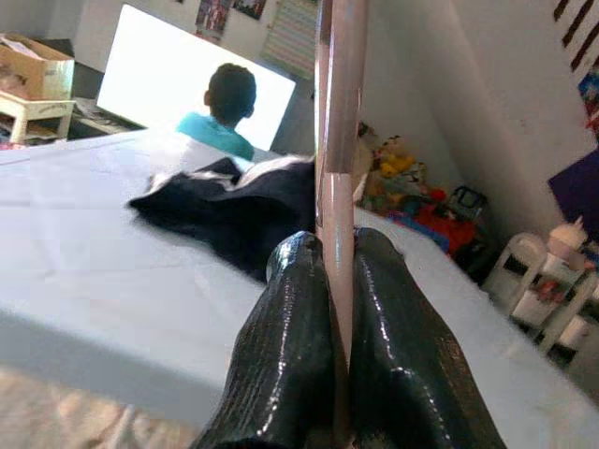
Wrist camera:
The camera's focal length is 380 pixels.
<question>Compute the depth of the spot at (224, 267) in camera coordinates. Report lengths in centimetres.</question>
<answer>Around 34.1 centimetres.</answer>
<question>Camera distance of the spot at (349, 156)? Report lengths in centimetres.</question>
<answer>Around 8.8 centimetres.</answer>
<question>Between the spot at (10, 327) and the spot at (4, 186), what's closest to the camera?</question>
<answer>The spot at (10, 327).</answer>
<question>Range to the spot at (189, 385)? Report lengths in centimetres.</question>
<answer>Around 21.6 centimetres.</answer>
